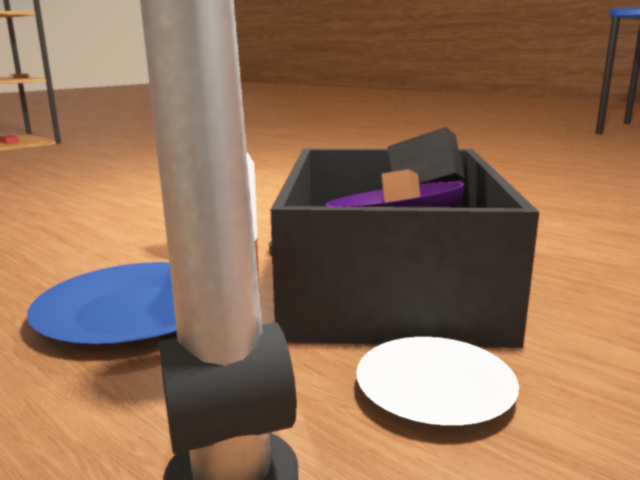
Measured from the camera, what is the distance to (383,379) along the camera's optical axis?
0.614 m

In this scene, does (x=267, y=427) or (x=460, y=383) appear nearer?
(x=267, y=427)

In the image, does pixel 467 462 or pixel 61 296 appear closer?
pixel 467 462

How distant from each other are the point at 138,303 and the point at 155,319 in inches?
2.47

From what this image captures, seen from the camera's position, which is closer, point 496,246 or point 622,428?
point 622,428

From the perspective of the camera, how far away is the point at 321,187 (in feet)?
3.407

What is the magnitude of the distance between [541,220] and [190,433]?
97.6 cm

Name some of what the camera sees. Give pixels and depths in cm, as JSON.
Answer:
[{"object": "block", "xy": [400, 185], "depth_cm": 84.7}]

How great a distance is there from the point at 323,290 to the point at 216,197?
1.062 ft

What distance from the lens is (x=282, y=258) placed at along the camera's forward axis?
2.206 feet

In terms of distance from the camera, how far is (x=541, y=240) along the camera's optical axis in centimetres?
106.2

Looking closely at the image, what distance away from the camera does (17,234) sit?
3.686 ft

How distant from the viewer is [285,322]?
2.294ft

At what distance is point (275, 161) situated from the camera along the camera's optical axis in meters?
1.798

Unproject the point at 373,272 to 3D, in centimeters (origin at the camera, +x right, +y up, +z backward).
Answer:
(6.2, -3.8, -67.1)

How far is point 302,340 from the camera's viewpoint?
70.6cm

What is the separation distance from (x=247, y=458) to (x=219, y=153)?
0.724 feet

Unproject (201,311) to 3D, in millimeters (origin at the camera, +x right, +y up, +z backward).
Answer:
(-80, -48, -388)
